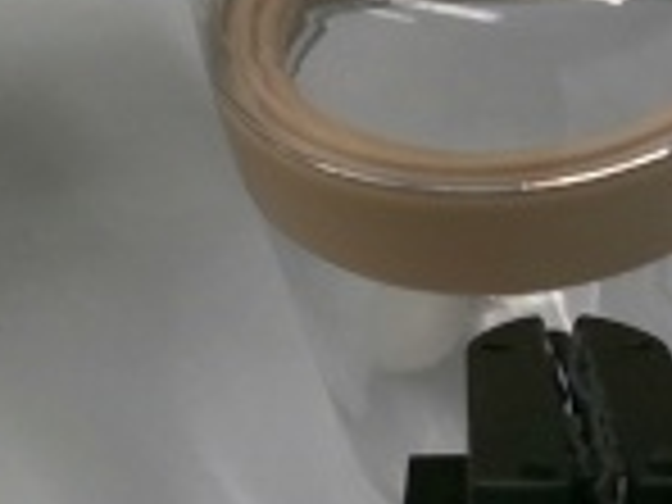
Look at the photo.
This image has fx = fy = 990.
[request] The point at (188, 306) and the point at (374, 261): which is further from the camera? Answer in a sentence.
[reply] Of the point at (188, 306) and the point at (374, 261), the one with the larger depth is the point at (188, 306).
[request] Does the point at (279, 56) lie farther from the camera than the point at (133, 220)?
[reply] no
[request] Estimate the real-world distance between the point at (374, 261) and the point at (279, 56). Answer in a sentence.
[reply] In the real scene, the point at (374, 261) and the point at (279, 56) are separated by 0.029 m, point to point.
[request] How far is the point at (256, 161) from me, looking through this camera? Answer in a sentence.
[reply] Looking through the camera, the point at (256, 161) is about 0.125 m away.
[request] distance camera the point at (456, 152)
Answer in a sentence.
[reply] From the look of it, the point at (456, 152) is 0.111 m from the camera.
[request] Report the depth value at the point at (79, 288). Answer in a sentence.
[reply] The distance between the lens and the point at (79, 288) is 0.239 m.
